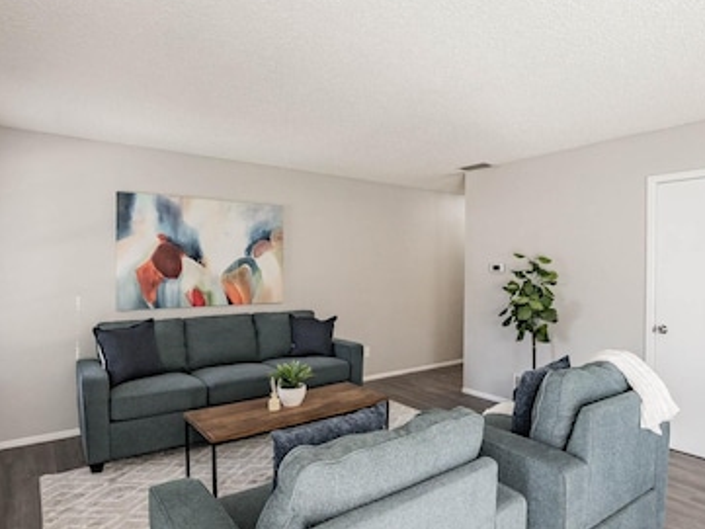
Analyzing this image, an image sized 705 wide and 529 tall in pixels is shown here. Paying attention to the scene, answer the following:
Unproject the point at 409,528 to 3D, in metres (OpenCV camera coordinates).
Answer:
(0.16, 0.69, 1.23)

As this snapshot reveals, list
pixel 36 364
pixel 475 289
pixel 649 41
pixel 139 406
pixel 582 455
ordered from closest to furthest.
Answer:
1. pixel 582 455
2. pixel 649 41
3. pixel 139 406
4. pixel 36 364
5. pixel 475 289

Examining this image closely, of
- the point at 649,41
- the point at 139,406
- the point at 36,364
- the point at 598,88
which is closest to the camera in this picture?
the point at 649,41

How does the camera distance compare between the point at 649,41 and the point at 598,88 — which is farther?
the point at 598,88

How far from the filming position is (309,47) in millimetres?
2568

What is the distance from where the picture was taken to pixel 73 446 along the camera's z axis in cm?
408

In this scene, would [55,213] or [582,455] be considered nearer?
[582,455]

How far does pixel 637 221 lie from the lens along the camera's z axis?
12.2 ft

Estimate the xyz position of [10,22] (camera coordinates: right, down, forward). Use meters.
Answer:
(-1.49, -1.07, 2.50)

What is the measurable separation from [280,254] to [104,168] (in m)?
1.72

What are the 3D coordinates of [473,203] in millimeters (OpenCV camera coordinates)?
(1371, -653, 5277)

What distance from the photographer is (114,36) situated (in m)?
2.56

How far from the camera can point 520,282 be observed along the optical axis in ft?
15.0

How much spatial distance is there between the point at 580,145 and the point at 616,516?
3.22 metres

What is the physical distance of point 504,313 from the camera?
4636mm

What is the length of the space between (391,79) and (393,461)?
228 centimetres

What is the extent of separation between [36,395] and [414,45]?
3932 mm

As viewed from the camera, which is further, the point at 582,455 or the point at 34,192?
the point at 34,192

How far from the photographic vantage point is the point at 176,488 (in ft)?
5.63

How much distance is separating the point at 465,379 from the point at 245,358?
2.38 metres

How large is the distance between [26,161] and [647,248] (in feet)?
16.2

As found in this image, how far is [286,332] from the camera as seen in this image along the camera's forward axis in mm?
4958

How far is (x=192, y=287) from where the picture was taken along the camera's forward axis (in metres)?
4.81
